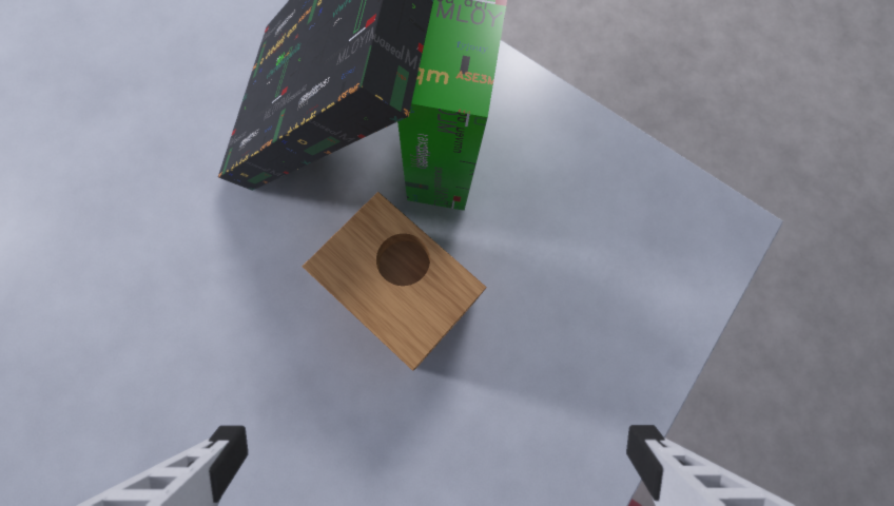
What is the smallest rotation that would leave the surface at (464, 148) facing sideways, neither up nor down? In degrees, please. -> 0
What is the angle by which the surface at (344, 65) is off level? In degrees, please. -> 49
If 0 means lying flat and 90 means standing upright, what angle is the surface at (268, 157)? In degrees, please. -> 90
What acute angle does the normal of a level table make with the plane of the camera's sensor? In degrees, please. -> 76
